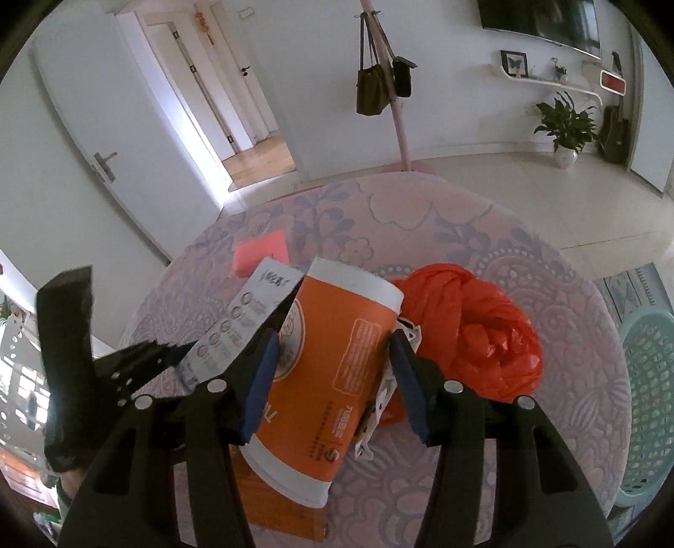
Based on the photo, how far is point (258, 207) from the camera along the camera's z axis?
331 mm

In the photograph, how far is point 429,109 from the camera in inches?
50.12

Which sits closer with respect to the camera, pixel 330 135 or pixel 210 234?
pixel 210 234

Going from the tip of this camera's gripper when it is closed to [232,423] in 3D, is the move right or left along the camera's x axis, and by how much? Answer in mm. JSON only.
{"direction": "left", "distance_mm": 32}

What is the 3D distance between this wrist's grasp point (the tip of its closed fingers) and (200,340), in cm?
12.8

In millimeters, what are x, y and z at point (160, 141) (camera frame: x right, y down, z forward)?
(-1182, -894, 1276)

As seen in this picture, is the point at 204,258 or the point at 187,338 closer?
the point at 187,338

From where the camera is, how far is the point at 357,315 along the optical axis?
0.111 metres

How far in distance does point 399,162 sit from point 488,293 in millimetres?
1637

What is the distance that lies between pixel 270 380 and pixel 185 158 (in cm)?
203.0

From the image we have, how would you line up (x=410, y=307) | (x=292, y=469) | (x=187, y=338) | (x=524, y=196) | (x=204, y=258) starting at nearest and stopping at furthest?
(x=292, y=469) → (x=410, y=307) → (x=187, y=338) → (x=204, y=258) → (x=524, y=196)

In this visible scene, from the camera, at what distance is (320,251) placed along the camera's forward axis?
0.247 meters

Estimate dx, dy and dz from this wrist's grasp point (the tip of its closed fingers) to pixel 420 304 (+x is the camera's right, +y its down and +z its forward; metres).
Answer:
(0.046, -0.020, 0.011)

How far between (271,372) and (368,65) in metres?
1.393

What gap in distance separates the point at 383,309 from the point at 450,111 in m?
1.682

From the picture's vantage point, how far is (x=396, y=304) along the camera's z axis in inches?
4.75

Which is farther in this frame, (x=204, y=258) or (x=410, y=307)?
(x=204, y=258)

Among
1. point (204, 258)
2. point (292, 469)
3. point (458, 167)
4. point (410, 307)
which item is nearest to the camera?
point (292, 469)

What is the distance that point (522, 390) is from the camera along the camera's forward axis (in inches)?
4.00

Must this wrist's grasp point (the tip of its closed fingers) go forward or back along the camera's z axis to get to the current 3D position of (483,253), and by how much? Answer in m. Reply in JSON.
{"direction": "forward", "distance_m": 0.060}

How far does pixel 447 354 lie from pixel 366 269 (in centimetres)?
11.5

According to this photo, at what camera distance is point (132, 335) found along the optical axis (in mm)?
276

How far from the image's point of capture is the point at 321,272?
12.0 cm

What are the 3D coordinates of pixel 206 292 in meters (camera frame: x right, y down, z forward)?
(-0.148, 0.021, 0.270)

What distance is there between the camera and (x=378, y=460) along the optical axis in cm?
13.1

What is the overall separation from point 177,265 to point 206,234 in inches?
2.45

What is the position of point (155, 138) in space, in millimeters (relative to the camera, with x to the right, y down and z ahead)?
(-1191, -900, 1225)
